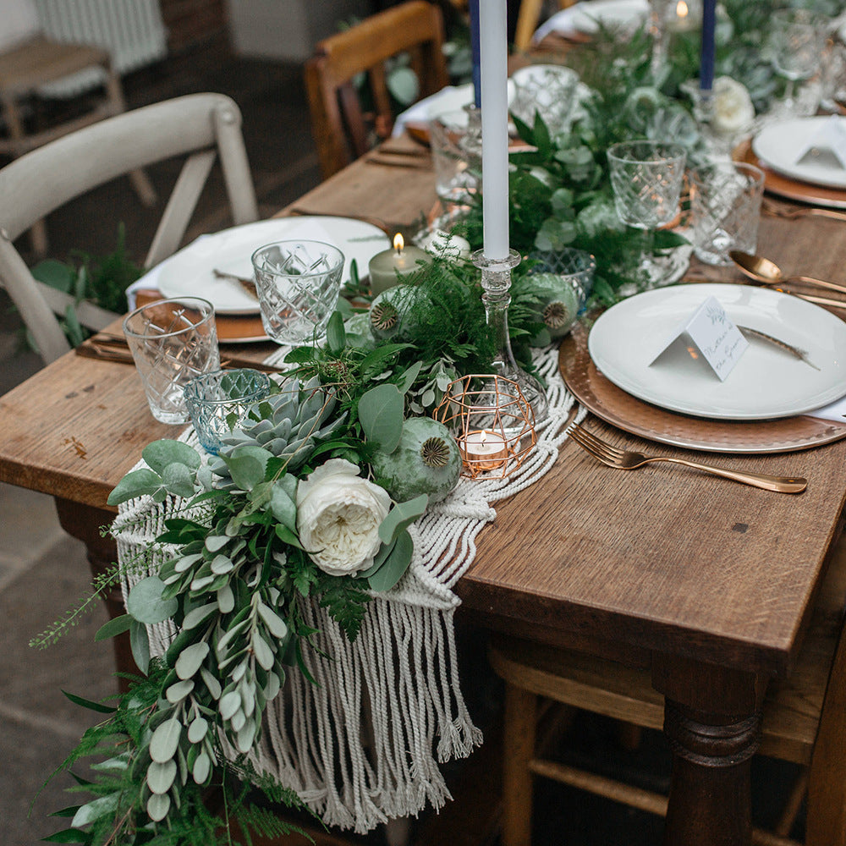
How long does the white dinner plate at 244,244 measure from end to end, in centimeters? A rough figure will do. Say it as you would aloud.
Twenty-five centimetres.

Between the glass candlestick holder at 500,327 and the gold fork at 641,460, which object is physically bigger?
The gold fork.

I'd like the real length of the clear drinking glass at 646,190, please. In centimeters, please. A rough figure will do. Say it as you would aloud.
Fourteen centimetres.

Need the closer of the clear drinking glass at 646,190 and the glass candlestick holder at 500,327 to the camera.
The glass candlestick holder.

